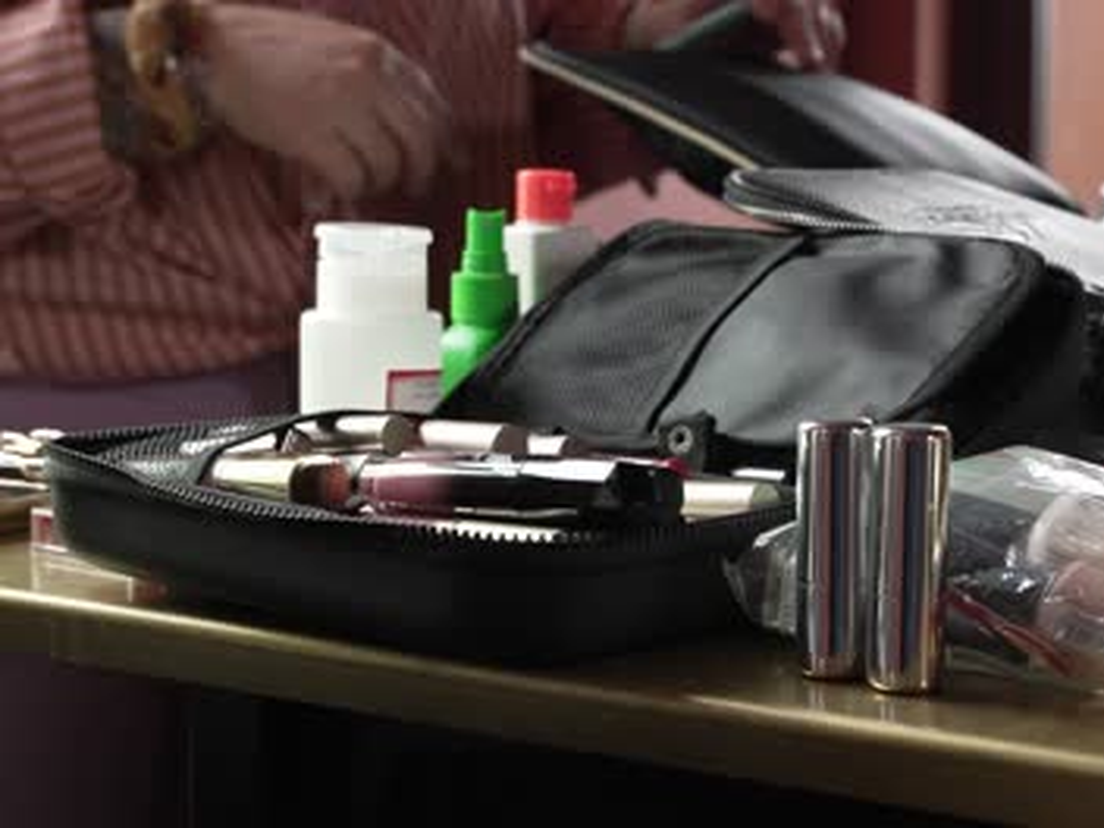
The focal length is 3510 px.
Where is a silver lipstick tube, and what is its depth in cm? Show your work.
Position in the image: (907, 556)
Edges: (904, 691), (911, 424)
Size in pixels = sqrt((911 - 904)^2 + (691 - 424)^2) = 267 px
Real size: about 7.6 cm
Distance = focal length * real size / size in pixels = 3510 * 7.6 / 267 = 99.9 cm
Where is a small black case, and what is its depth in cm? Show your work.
Position in the image: (387, 556)
Edges: (54, 500), (732, 619)
Size in pixels = sqrt((732 - 54)^2 + (619 - 500)^2) = 688 px
Real size: about 20.3 cm
Distance = focal length * real size / size in pixels = 3510 * 20.3 / 688 = 103.6 cm
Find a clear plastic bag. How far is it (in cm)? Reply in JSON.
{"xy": [1055, 575], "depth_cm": 102.8}
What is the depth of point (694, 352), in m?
1.250
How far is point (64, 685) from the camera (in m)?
1.337
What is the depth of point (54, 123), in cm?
147.7
